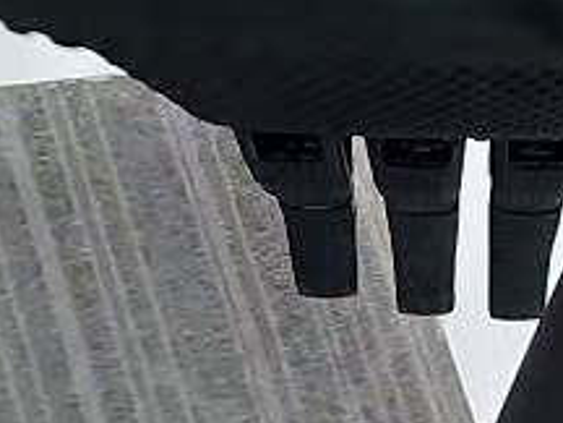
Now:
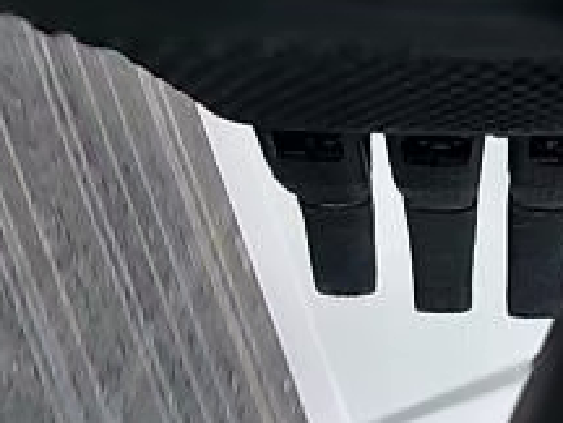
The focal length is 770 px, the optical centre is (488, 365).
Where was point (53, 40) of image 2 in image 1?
hidden
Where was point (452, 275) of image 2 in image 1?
moved
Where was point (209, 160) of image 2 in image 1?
hidden
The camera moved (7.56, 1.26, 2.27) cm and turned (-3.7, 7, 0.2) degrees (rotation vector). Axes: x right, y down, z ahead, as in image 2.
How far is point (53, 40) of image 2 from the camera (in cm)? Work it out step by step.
In image 1: hidden, so can't triangulate
Depth: about 58.3 cm
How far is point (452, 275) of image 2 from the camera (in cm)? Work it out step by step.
In image 1: it moved, so can't triangulate
Depth: about 18.3 cm
